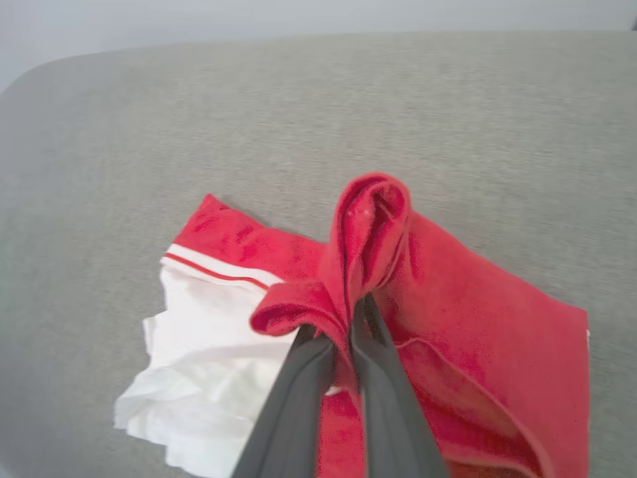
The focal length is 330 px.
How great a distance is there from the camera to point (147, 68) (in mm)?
461

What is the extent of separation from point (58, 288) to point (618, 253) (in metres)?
0.438

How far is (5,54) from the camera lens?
86.4cm

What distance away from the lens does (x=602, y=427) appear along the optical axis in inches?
5.58

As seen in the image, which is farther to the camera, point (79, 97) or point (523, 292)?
point (79, 97)

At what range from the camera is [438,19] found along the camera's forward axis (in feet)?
1.462

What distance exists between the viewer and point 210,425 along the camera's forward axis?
0.566 ft

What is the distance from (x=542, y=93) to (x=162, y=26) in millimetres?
654

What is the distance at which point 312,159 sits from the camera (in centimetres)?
26.7

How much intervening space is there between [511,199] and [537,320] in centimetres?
7.9

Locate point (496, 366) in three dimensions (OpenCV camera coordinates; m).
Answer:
(0.085, 0.061, 0.147)

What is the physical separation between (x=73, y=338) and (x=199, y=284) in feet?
0.522

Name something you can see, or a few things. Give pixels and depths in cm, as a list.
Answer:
- garment [478, 312]: 15.5 cm

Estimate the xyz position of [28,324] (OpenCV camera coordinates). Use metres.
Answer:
(-0.276, 0.082, 0.316)

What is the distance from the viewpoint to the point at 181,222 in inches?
11.30

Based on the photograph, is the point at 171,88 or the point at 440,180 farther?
the point at 171,88

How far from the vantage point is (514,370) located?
147 mm

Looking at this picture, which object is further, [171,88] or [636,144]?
[171,88]
